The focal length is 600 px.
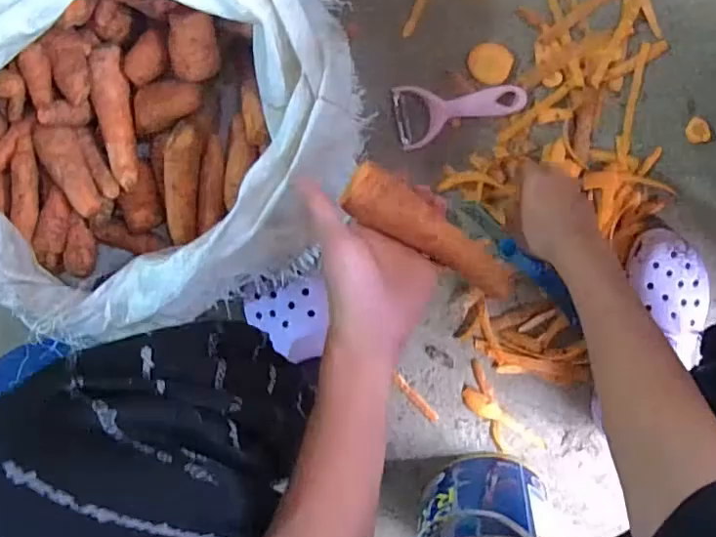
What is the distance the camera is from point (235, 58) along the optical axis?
635mm

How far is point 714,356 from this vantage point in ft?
1.478

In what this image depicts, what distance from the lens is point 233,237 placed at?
1.707 feet

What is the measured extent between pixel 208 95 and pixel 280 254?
198 mm

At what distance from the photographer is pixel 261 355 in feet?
1.738

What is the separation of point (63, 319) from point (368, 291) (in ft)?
1.188

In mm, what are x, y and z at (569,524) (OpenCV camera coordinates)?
(244, 305, 634)

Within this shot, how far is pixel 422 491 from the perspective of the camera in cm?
70.3

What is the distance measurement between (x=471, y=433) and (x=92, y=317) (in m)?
0.448

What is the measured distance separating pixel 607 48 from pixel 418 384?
43.0 cm

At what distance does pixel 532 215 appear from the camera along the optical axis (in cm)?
46.2

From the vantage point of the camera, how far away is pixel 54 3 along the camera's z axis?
16.24 inches

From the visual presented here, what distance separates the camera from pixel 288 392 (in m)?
0.491

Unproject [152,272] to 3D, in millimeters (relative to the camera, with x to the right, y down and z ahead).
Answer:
(-197, 2, 551)

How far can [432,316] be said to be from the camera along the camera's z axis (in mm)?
664

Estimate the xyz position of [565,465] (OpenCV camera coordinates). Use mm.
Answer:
(249, 242, 676)
